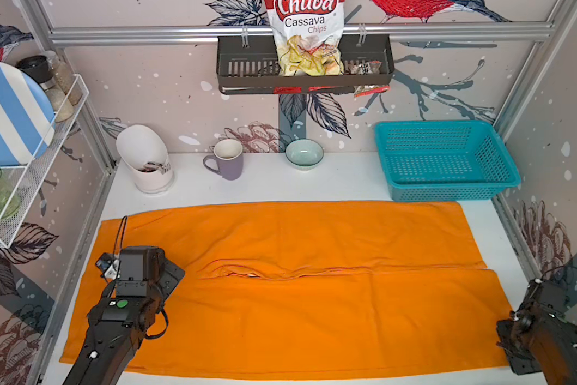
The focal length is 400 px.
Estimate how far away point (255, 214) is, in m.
1.11
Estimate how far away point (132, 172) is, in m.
1.08
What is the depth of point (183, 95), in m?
1.12
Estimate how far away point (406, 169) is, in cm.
120.9
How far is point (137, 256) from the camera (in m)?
0.65
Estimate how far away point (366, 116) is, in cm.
119.4
